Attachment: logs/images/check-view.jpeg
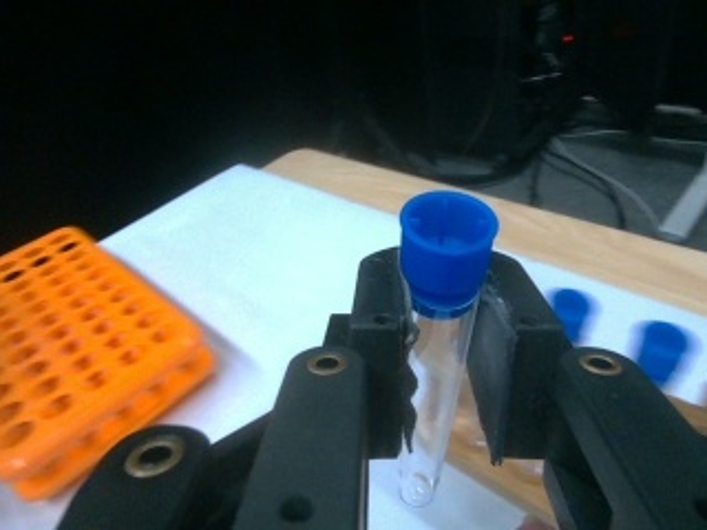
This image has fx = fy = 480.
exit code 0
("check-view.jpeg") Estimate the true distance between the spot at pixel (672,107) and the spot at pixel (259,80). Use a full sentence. The distance of the spot at pixel (672,107) from the spot at pixel (259,80) is about 158 cm.
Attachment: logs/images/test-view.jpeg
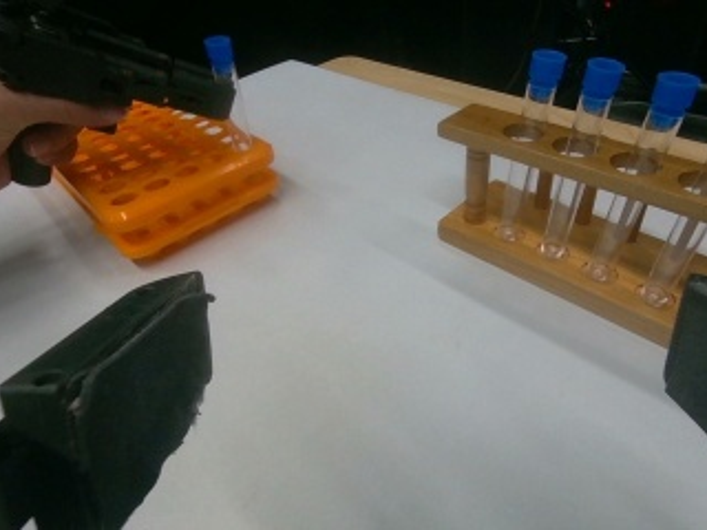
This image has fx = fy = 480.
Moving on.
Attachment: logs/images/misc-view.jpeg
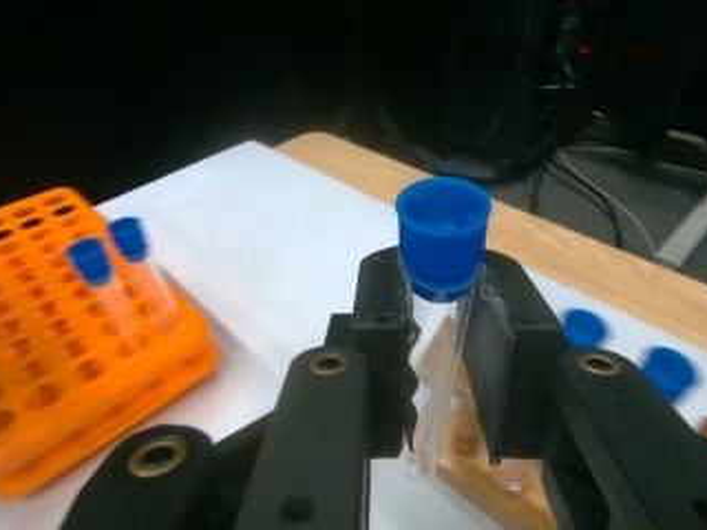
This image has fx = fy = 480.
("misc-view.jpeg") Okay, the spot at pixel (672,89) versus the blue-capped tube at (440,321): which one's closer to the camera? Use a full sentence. Comparing the spot at pixel (672,89) and the blue-capped tube at (440,321), the smaller distance from the camera belongs to the blue-capped tube at (440,321).
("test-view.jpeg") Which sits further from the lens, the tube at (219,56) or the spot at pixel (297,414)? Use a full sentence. Between the spot at pixel (297,414) and the tube at (219,56), the greater distance from the camera belongs to the tube at (219,56).
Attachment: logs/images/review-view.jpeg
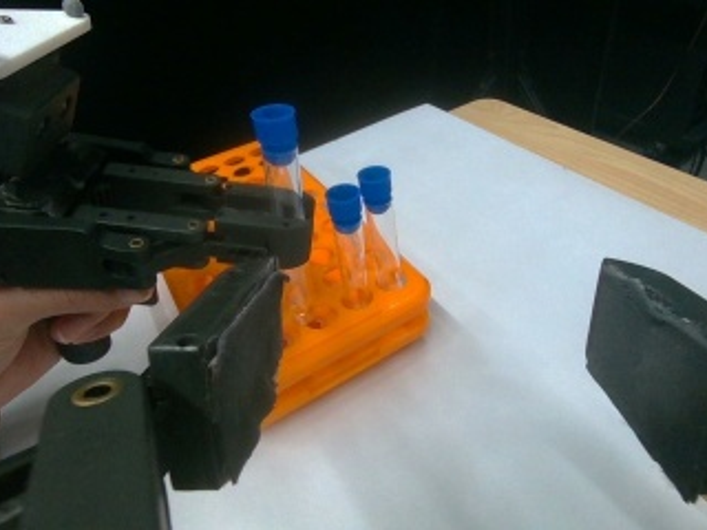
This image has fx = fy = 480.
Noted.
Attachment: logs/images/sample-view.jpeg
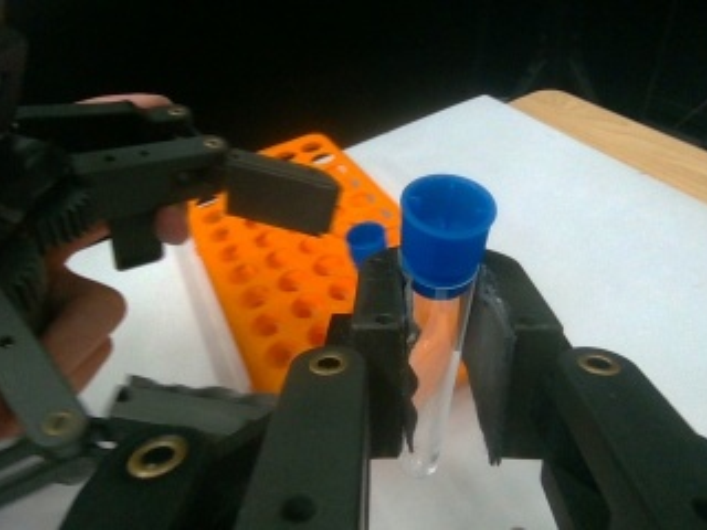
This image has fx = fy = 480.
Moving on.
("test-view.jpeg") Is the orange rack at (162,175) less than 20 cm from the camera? no
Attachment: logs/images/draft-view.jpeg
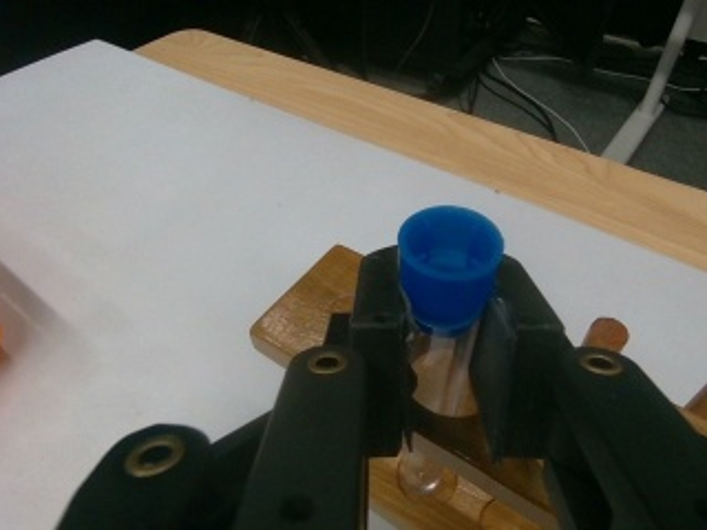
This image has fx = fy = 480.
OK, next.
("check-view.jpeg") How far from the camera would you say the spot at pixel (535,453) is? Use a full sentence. The estimated depth of the spot at pixel (535,453) from the camera is 8 cm.
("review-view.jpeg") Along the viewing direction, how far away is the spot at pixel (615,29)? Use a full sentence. The spot at pixel (615,29) has a depth from the camera of 124 cm.
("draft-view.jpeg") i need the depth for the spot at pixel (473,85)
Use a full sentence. The range from the camera to the spot at pixel (473,85) is 162 cm.
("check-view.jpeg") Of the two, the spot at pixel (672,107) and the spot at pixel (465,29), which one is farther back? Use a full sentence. Of the pair the spot at pixel (672,107) and the spot at pixel (465,29), the one farther out is the spot at pixel (672,107).
